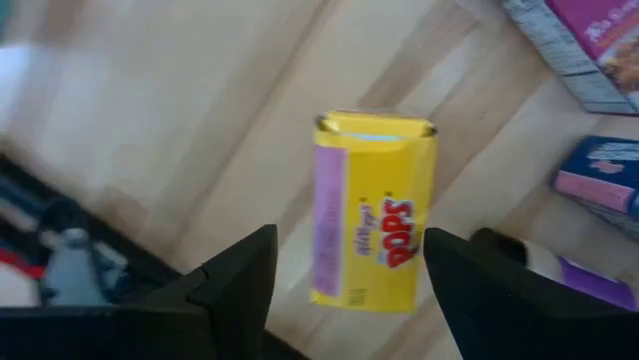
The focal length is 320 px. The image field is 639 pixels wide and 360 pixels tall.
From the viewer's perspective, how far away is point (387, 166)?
0.347 ft

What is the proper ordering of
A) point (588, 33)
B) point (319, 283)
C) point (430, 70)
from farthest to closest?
point (430, 70) → point (588, 33) → point (319, 283)

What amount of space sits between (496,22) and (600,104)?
0.257ft

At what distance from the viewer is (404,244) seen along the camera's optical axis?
112mm

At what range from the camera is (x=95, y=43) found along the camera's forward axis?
0.229m

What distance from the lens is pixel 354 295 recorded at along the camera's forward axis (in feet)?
0.387

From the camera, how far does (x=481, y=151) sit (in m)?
0.221

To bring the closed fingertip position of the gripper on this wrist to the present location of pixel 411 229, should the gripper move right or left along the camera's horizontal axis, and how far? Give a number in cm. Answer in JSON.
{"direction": "right", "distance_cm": 2.1}

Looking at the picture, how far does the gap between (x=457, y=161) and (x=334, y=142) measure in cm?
14.9

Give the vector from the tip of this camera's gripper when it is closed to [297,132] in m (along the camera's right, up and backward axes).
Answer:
(-0.028, 0.055, -0.122)

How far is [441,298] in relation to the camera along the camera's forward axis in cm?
9.5

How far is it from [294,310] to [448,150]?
178 mm

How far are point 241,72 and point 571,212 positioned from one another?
9.88 inches

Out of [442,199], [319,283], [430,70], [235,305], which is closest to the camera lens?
[235,305]

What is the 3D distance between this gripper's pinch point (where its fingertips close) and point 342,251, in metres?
0.007

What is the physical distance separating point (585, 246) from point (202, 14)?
314 mm

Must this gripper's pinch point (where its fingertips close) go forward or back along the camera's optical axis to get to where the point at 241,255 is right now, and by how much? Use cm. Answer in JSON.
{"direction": "back", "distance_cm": 2.8}

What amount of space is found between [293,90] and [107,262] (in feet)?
0.629

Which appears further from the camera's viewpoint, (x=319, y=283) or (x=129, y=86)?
(x=129, y=86)

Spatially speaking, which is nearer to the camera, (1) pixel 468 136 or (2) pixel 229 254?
(2) pixel 229 254

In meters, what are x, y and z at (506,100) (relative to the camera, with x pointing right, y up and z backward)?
(0.121, 0.054, -0.210)

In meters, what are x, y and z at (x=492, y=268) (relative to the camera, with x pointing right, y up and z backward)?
(0.039, -0.020, -0.074)

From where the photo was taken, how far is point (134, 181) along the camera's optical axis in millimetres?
255

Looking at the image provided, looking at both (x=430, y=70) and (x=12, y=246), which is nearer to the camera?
(x=430, y=70)

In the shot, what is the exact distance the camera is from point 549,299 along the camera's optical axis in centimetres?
6.0

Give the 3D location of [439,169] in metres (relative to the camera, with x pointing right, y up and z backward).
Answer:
(0.083, 0.010, -0.227)

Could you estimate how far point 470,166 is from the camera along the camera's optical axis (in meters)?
0.224
